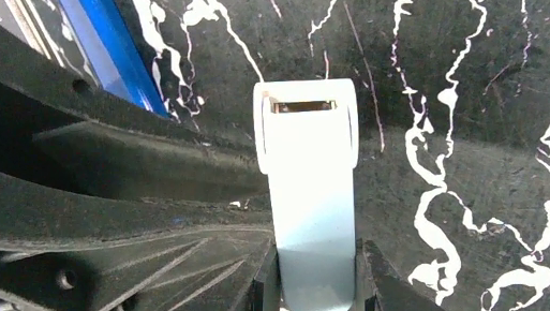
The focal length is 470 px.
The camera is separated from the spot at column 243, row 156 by 177 millimeters.
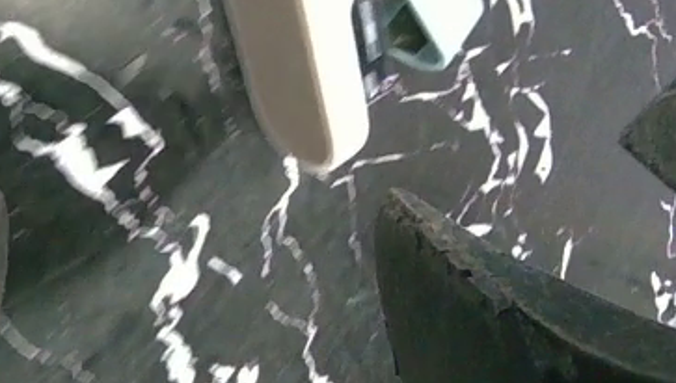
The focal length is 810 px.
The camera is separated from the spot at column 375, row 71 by 178 millimeters.
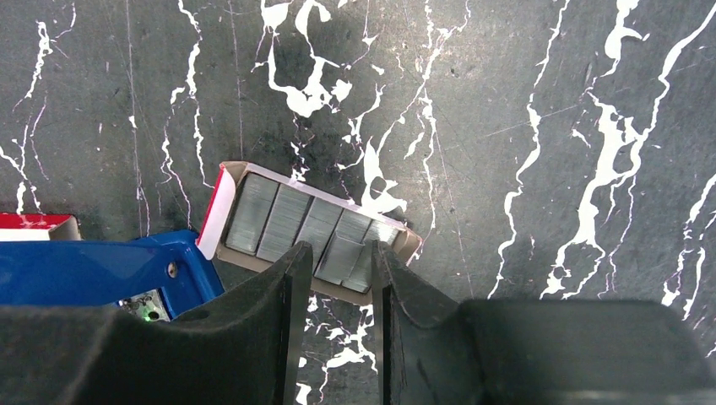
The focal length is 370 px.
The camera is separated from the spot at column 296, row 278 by 123 millimeters.
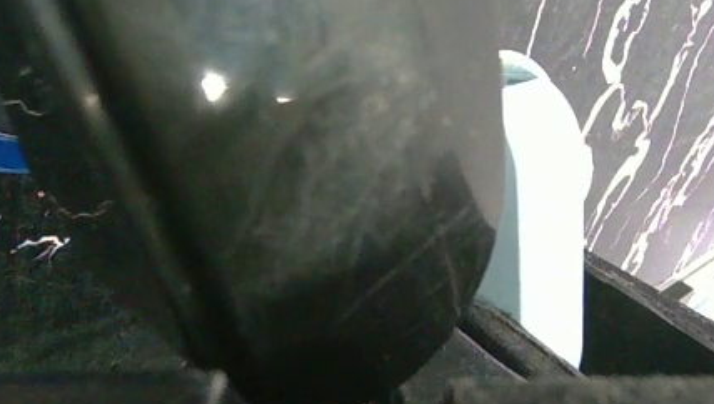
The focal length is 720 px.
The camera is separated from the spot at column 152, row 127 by 54 millimeters.
